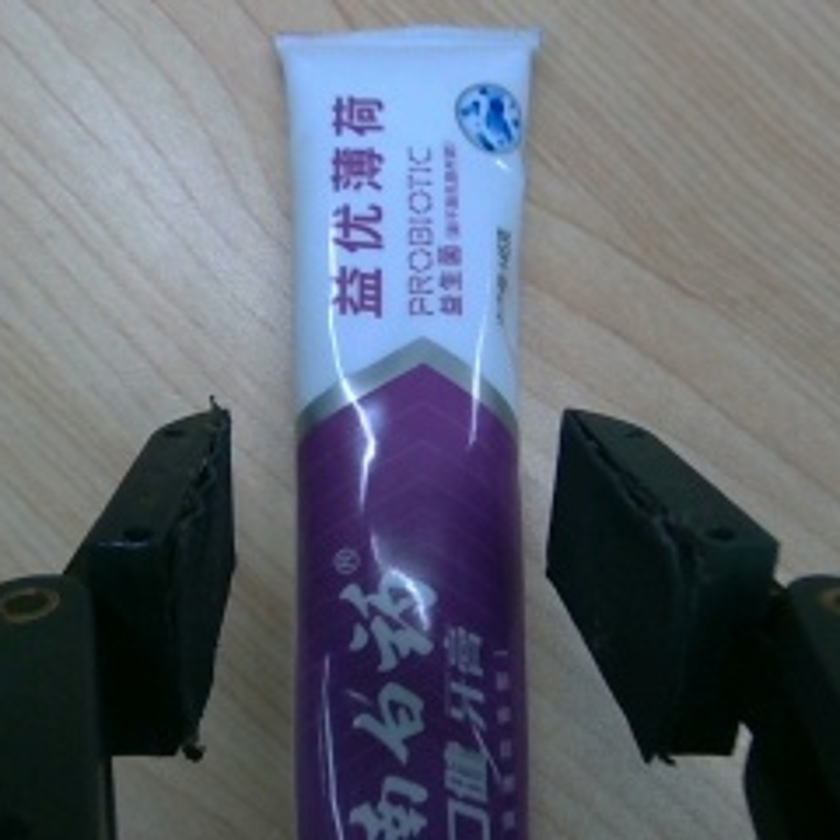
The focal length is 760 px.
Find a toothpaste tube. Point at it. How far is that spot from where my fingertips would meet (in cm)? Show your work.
Where the fingertips would meet: pixel (391, 464), depth ~ 11.2 cm
Toothpaste tube: pixel (407, 96), depth ~ 12.9 cm
Forward = object depth - fingertip depth = 12.9 - 11.2 = 1.7 cm
Right of the fingertips ~ 0.4 cm
Down from the fingertips ~ -6.1 cm
Total distance = sqrt(forward**2 + right**2 + down**2) = sqrt(1.7**2 + 0.4**2 + (-6.1)**2) = 6.3 cm
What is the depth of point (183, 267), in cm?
14.0
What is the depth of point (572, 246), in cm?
13.7
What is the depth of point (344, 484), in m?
0.114
